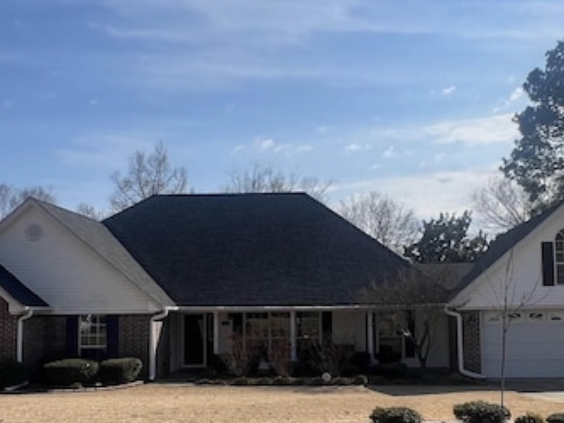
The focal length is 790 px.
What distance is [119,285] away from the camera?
25.8 metres

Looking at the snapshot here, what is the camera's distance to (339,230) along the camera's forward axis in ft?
101

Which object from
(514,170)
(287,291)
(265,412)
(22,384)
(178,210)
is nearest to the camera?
(265,412)

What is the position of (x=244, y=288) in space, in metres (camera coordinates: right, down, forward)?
(-1.32, 2.77, 28.32)

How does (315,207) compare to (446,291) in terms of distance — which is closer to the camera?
(446,291)

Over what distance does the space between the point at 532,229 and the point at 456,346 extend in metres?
4.72

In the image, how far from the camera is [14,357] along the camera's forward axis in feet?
79.1

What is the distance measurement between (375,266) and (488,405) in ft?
62.8

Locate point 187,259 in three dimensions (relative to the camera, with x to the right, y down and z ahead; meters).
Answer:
(-3.56, 1.84, 30.07)

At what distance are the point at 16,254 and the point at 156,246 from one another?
5.93m

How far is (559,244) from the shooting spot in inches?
975

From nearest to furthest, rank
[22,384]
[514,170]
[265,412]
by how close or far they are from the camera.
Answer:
[265,412], [22,384], [514,170]

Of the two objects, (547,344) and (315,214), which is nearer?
(547,344)

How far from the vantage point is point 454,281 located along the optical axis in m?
29.6

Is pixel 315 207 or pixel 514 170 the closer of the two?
pixel 315 207

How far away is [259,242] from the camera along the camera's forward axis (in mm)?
30614

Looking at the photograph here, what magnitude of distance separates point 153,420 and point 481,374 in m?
14.1

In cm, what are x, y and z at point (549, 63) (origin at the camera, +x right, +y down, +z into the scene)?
(1413, -782, 4134)

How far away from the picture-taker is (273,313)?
2844cm

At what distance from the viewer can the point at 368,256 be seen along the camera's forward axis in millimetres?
29536

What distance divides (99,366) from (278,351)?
641 cm

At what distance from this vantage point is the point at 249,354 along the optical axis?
2564cm

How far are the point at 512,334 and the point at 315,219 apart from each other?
1005 cm
